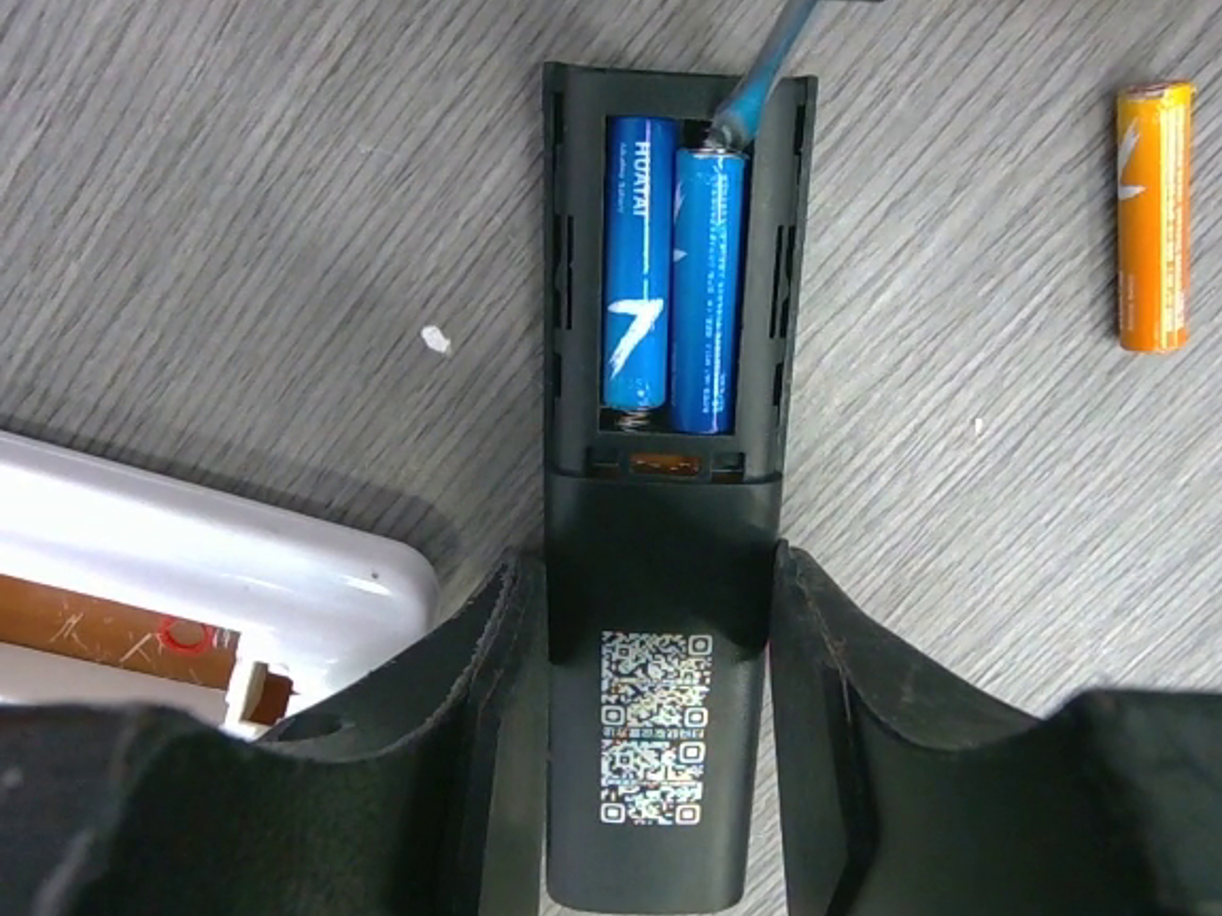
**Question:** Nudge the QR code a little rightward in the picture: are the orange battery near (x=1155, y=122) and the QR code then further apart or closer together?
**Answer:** closer together

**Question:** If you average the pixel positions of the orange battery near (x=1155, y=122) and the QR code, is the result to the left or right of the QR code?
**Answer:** right

